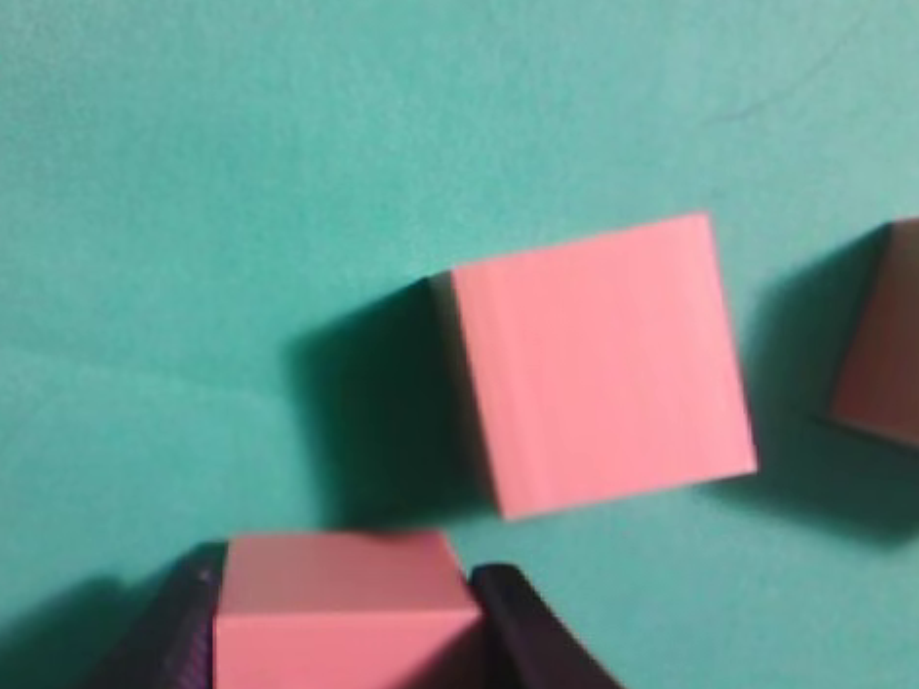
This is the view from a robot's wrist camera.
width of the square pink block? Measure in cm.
3.1
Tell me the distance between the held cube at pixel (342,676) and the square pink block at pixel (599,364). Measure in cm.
4.5
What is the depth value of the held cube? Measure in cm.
10.2
